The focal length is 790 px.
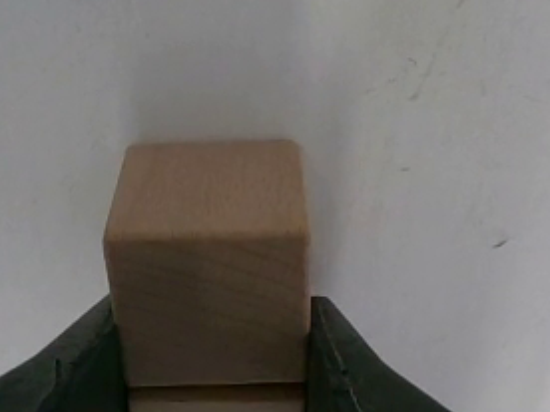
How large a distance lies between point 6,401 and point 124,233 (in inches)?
1.20

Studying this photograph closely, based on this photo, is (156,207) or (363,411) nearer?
(363,411)

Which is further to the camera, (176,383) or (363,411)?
(176,383)

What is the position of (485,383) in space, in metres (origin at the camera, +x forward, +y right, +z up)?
(0.172, 0.046, -0.039)

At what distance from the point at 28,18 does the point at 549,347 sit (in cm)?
12.2

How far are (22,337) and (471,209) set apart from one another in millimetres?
92

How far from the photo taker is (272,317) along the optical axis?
12.0cm

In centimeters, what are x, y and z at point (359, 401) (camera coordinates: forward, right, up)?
(9.2, 1.0, -2.3)

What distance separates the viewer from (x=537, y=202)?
0.148m

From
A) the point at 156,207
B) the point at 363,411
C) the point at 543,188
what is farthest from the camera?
the point at 543,188

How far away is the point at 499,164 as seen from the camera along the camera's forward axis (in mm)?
143

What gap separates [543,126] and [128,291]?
0.254ft

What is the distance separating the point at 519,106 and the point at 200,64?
0.182 ft

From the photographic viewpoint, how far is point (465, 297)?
0.520 ft

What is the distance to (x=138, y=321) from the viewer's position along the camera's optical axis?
12.1 centimetres

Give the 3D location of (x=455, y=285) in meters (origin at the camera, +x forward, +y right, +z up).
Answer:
(0.157, 0.036, -0.016)

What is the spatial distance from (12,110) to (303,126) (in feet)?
0.164

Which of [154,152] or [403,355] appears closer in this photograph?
[154,152]

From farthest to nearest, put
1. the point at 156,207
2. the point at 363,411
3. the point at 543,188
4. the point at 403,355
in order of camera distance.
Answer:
the point at 403,355 > the point at 543,188 > the point at 156,207 > the point at 363,411

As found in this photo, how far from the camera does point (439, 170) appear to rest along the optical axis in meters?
0.143

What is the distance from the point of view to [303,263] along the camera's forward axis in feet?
0.378

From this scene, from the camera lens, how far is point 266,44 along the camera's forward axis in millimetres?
128

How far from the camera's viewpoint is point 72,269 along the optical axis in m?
0.150
